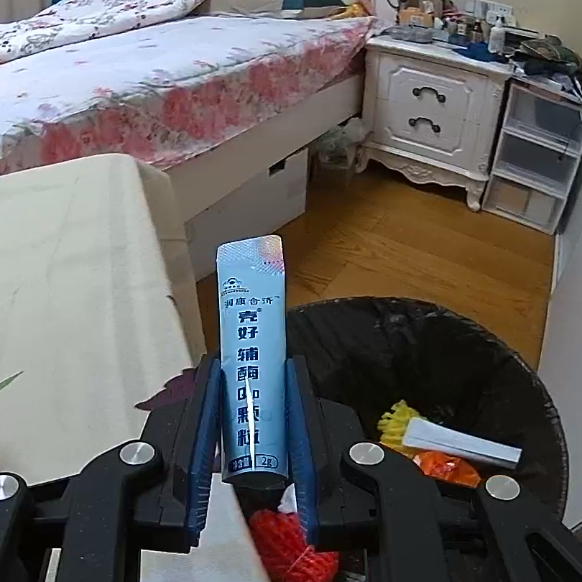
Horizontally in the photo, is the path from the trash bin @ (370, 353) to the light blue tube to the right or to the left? left
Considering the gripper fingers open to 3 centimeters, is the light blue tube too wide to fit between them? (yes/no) no
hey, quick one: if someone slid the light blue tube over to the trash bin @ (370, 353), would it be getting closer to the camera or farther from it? farther
